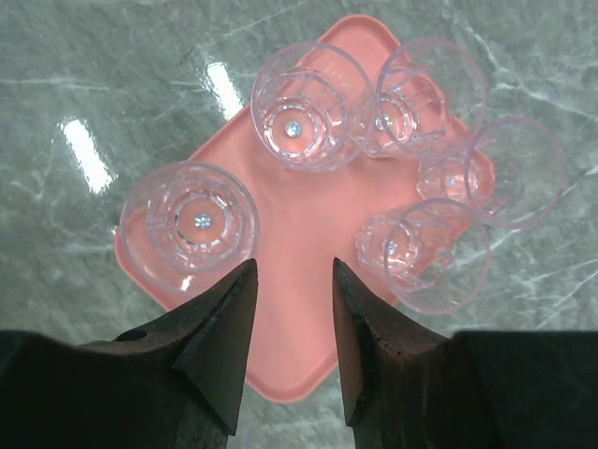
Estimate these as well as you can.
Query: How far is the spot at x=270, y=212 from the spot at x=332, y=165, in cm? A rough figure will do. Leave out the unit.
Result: 7
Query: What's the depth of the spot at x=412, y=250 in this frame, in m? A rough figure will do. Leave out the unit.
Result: 0.35
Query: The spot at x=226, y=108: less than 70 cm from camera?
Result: yes
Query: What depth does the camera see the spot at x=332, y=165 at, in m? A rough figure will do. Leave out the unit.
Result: 0.33
